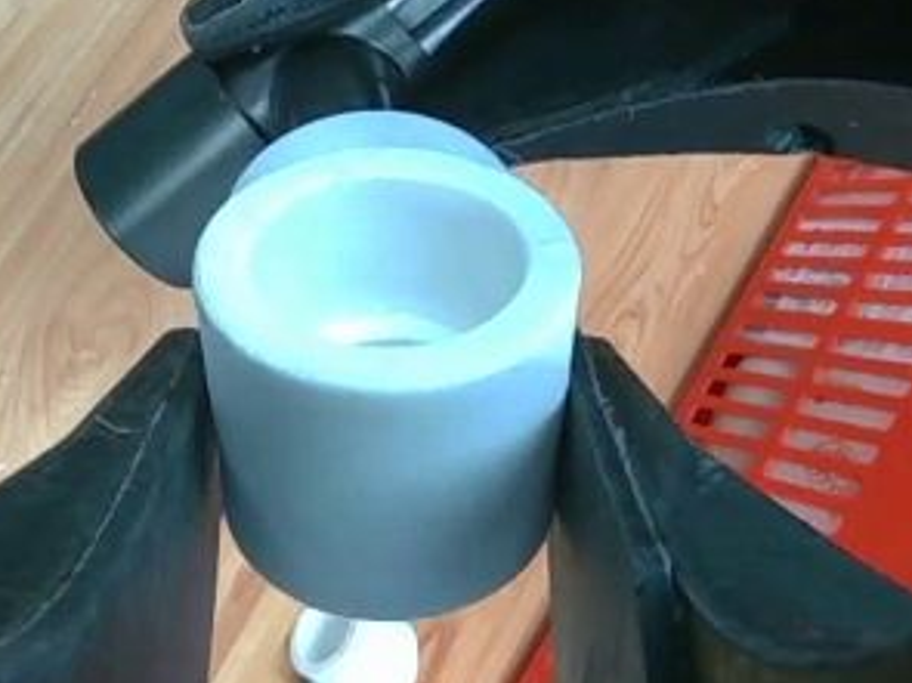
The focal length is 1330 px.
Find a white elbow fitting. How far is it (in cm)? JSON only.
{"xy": [387, 270], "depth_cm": 12.5}
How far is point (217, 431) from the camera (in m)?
0.124
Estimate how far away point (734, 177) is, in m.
0.591
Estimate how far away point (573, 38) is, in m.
0.188
